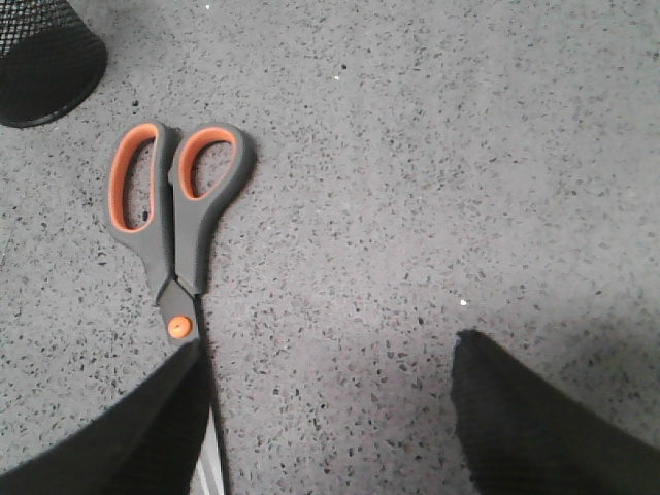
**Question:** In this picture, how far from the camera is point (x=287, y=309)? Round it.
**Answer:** Approx. 0.23 m

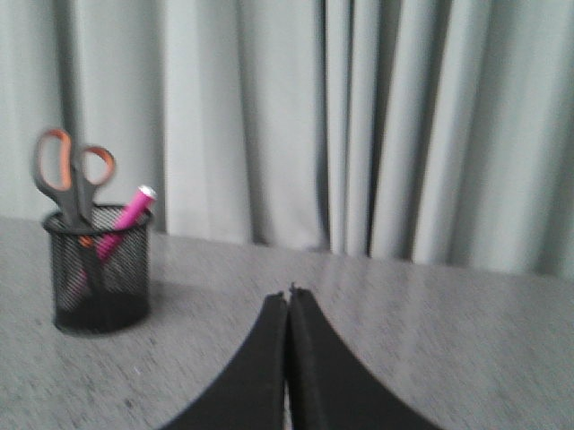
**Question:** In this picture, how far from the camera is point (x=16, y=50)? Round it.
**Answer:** Approx. 0.60 m

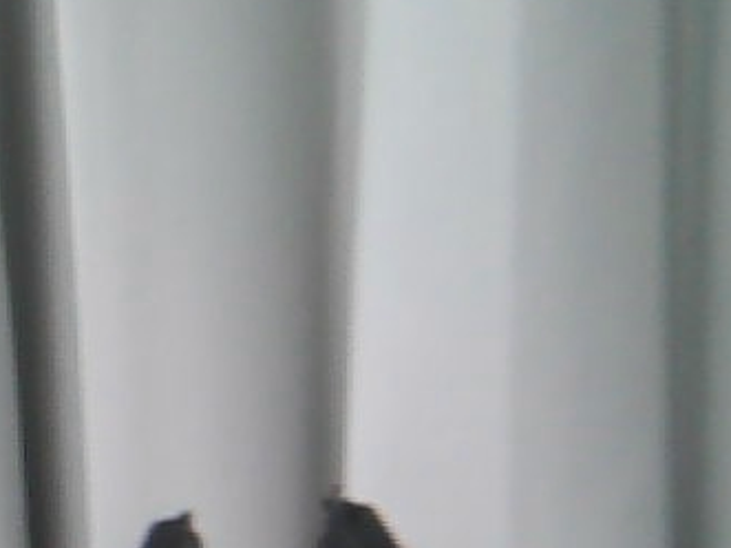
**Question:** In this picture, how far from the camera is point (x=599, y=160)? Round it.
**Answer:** Approx. 0.35 m

